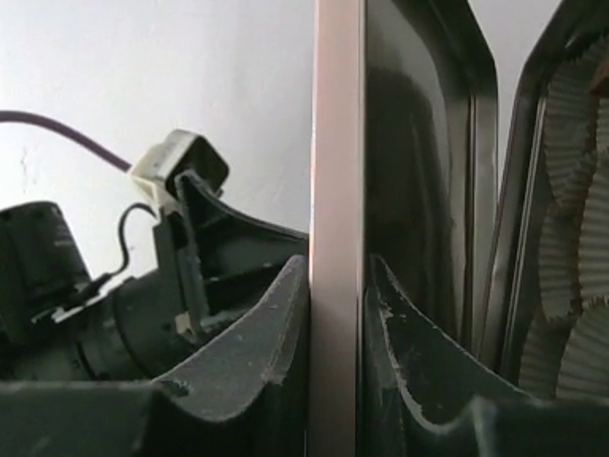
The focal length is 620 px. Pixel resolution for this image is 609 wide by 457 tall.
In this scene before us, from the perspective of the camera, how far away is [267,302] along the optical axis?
4.38 inches

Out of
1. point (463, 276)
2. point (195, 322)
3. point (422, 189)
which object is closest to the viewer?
point (422, 189)

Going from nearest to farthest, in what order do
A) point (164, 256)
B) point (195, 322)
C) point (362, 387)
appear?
point (362, 387) < point (195, 322) < point (164, 256)

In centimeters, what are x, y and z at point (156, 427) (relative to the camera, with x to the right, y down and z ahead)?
(-0.9, 1.2, 3.8)

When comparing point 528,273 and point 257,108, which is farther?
point 257,108

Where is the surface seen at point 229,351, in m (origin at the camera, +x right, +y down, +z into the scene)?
(-0.010, 0.017, 0.090)

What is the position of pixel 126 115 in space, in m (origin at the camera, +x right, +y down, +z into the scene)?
(-0.143, -0.092, 0.506)

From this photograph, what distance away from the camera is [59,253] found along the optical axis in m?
0.356

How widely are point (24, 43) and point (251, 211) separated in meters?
0.224

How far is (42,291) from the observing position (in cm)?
34.5

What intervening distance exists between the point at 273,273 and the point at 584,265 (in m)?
0.143

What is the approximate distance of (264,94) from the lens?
476 mm

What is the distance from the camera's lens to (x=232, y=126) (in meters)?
0.491

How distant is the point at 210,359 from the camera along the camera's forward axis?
8.7 cm

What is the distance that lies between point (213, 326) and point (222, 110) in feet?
0.786

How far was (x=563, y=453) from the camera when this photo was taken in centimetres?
3.1

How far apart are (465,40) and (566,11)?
44 mm

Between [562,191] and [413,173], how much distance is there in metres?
0.105

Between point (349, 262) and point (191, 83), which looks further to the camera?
point (191, 83)

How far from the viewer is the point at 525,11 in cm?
41.1

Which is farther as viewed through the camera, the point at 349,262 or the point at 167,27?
the point at 167,27

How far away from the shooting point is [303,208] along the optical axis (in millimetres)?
505

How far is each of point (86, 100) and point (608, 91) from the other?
1.361 feet
